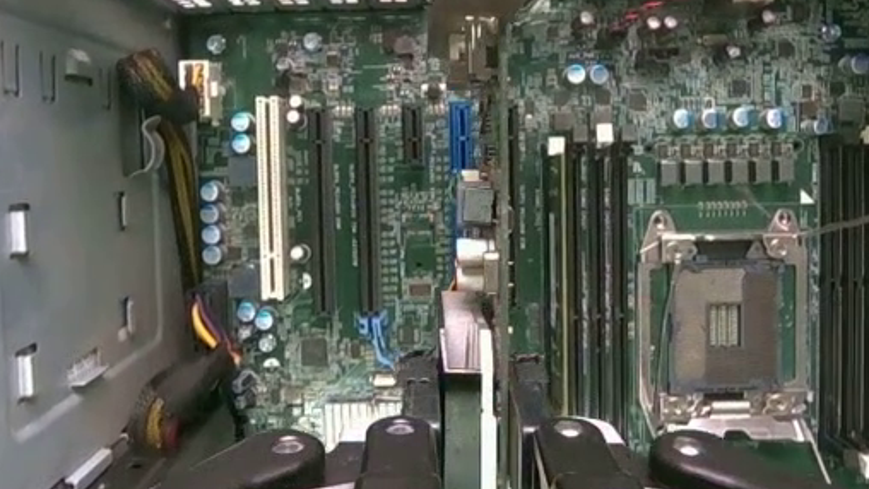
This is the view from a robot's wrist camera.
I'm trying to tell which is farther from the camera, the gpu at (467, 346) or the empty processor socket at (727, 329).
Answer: empty processor socket
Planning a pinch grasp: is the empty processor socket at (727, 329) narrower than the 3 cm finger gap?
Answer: no
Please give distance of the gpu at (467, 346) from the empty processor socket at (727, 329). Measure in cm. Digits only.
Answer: 20.8
